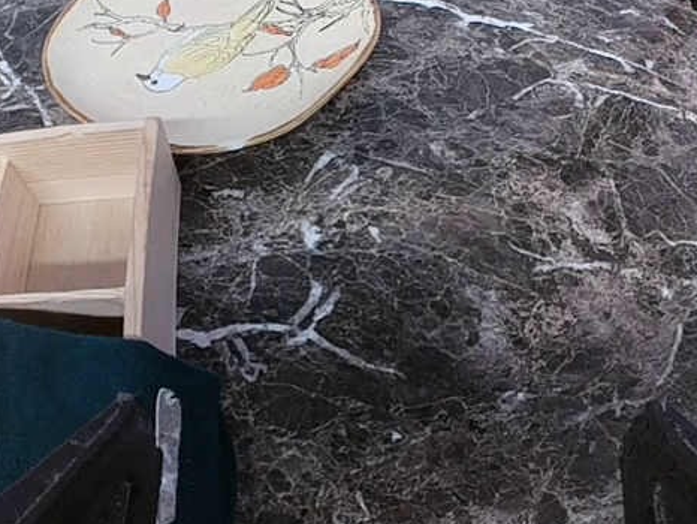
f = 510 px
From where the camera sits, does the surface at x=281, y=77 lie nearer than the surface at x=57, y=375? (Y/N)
N

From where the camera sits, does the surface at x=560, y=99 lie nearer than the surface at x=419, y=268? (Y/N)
N

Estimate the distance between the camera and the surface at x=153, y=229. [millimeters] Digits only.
189

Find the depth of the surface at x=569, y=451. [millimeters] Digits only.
208

